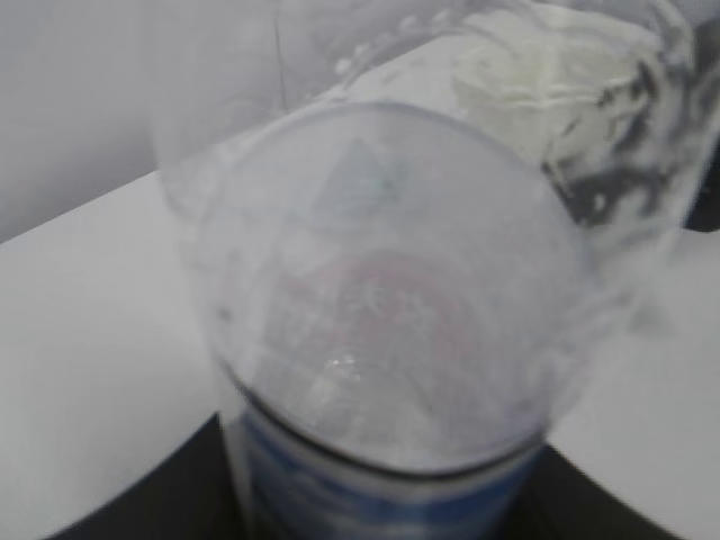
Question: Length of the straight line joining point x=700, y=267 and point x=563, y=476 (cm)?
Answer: 27.5 centimeters

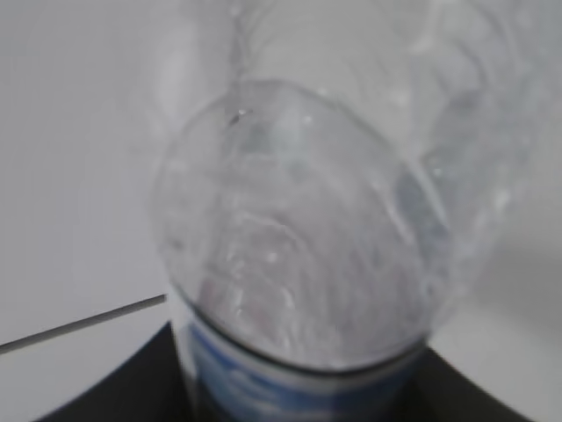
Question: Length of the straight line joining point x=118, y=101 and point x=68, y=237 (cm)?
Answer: 10.3 centimeters

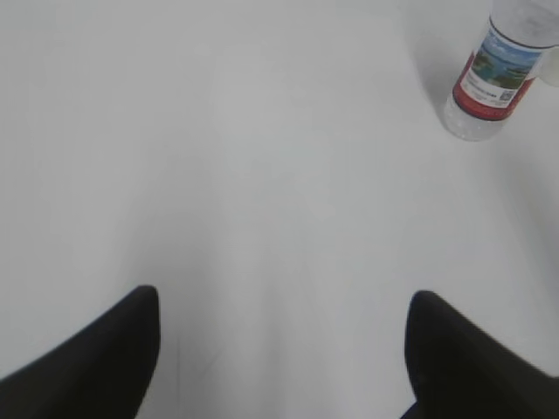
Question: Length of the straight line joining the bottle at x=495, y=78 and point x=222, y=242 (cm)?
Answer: 27.9 centimeters

